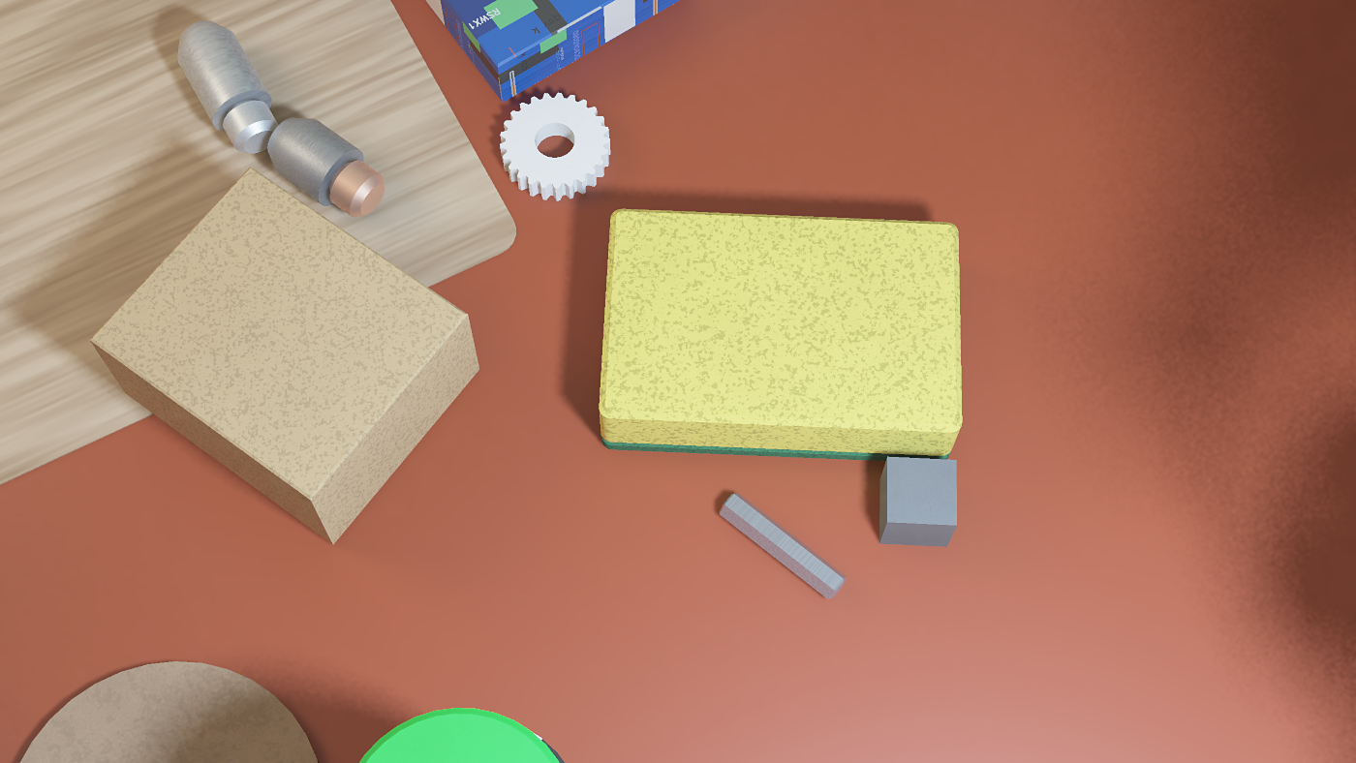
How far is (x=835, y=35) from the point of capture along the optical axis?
0.69 meters

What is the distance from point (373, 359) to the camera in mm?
585

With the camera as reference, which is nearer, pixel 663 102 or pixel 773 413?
pixel 773 413

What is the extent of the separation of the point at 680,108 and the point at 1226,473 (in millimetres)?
225

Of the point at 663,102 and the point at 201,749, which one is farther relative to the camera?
the point at 663,102

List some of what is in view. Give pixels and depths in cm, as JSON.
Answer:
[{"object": "box", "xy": [290, 352], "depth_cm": 58.6}, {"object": "cube", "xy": [917, 502], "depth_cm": 59.5}]

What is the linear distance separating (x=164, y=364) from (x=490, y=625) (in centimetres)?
13.0

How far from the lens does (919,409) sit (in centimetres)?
59.7

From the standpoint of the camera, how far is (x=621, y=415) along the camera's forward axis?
0.60 meters

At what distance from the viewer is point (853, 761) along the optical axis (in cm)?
58.5

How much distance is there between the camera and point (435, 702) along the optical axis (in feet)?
1.94

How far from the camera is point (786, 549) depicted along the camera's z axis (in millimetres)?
602

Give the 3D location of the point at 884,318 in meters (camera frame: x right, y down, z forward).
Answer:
(0.066, -0.020, 0.609)

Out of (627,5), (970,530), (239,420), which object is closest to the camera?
(239,420)

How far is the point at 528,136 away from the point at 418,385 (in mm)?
113

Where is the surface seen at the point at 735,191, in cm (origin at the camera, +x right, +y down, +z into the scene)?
(2.0, -6.6, 66.1)

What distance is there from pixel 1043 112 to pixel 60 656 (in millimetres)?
379

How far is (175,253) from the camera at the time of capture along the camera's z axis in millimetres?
599
